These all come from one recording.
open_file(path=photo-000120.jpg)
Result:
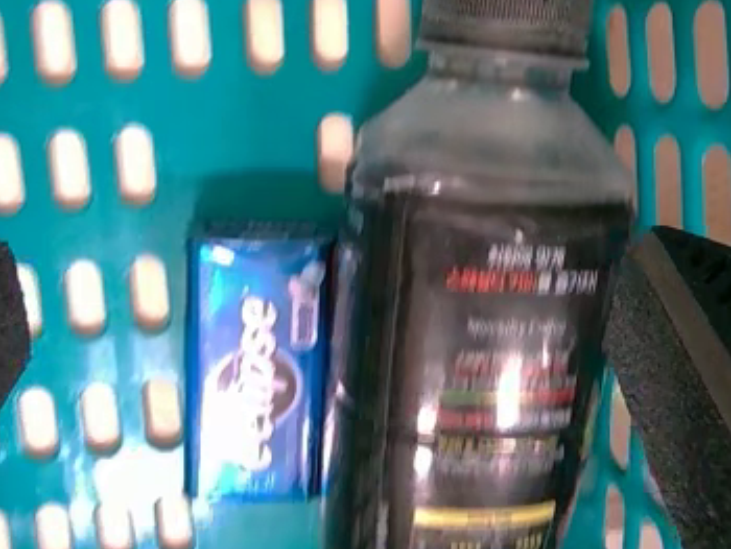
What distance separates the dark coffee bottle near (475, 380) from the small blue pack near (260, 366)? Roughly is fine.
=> ~66 millimeters
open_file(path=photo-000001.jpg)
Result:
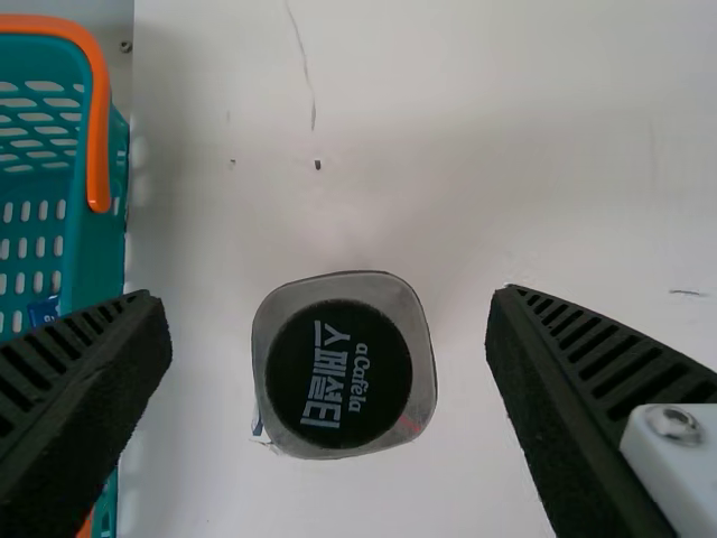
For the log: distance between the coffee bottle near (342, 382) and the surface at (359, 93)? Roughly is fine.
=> The distance is about 244 millimeters.
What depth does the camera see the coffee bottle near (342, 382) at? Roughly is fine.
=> I'd say 107 millimeters.
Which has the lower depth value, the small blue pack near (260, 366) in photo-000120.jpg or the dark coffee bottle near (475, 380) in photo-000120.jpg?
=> The dark coffee bottle is closest.
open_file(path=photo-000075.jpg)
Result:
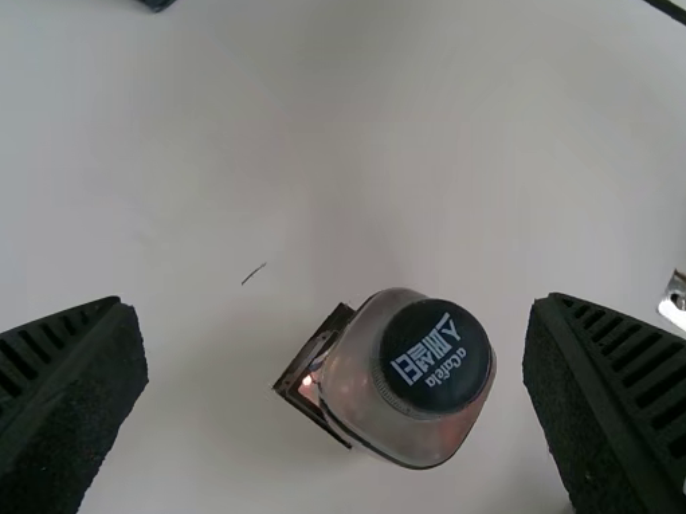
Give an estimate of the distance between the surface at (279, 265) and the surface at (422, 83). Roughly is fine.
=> They're about 179 millimeters apart.
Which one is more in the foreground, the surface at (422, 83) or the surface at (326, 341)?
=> Pretty sure it's the surface at (326, 341).
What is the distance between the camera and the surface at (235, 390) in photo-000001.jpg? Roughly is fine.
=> It's about 271 millimeters away.
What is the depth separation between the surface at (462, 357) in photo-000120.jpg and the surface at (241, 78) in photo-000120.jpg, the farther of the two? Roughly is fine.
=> The surface at (241, 78) in photo-000120.jpg sits 41 millimeters further back.
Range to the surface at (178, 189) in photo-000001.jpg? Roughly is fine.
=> The camera is 291 millimeters from the surface at (178, 189) in photo-000001.jpg.
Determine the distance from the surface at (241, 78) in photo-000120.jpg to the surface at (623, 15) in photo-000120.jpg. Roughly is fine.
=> 103 millimeters or so.
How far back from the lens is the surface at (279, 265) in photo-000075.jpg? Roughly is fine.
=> It's about 348 millimeters away.
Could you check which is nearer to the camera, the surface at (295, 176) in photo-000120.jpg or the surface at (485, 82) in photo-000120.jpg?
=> The surface at (485, 82) in photo-000120.jpg is closer to the camera.
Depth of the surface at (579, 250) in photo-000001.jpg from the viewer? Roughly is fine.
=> Maybe 286 millimeters.
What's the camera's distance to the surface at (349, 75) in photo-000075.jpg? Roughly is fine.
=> 398 millimeters.
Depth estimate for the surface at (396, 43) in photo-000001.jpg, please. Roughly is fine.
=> The camera is 309 millimeters from the surface at (396, 43) in photo-000001.jpg.
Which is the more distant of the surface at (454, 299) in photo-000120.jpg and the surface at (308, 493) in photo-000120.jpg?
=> The surface at (308, 493) in photo-000120.jpg is deeper.
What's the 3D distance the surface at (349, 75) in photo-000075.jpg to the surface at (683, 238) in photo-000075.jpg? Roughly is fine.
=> About 278 millimeters apart.
